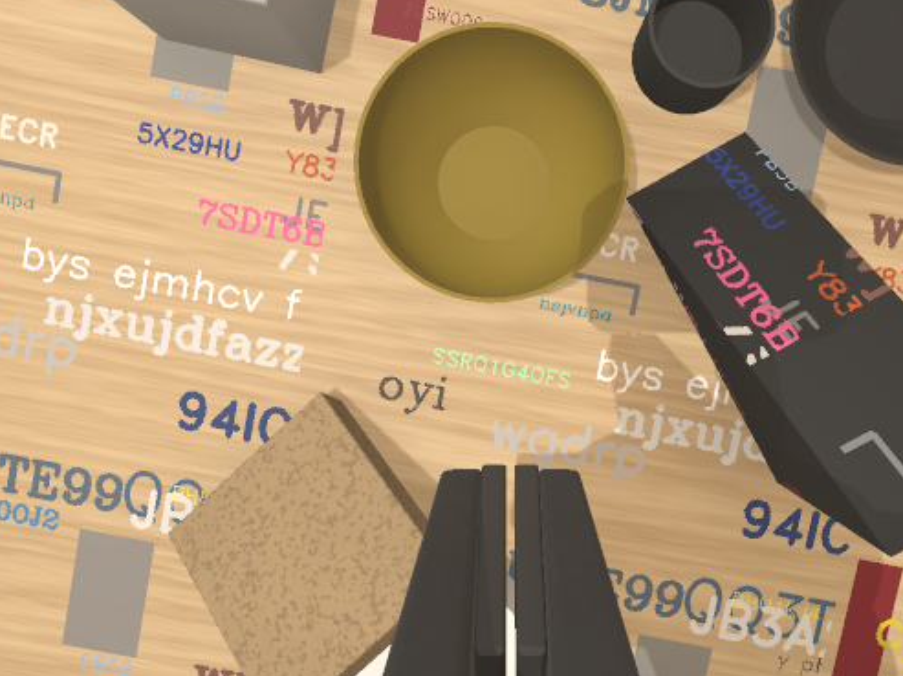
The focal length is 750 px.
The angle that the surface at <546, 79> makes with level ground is 59°.
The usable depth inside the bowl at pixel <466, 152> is 35 millimeters.
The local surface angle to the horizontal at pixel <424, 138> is 42°.
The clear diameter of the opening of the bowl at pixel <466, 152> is 81 millimeters.
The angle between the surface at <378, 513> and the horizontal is 27°.
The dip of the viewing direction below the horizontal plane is 85°.
